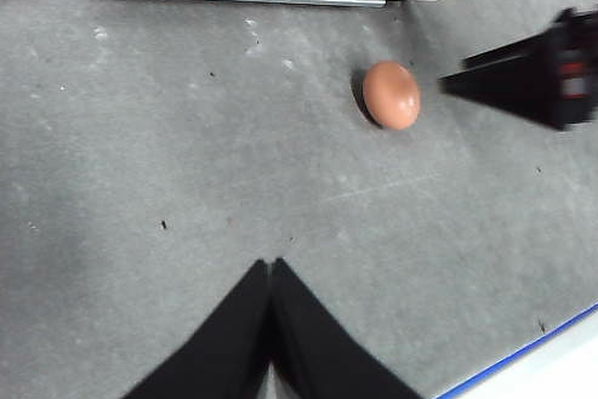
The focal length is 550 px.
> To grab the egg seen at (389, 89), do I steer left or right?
Right.
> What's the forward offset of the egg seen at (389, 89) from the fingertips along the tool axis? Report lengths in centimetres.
32.8 centimetres.
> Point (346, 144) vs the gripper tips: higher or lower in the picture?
Higher.
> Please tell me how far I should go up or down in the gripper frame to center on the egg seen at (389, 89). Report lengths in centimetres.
Down: 4.5 centimetres.
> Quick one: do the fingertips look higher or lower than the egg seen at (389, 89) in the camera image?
Lower.
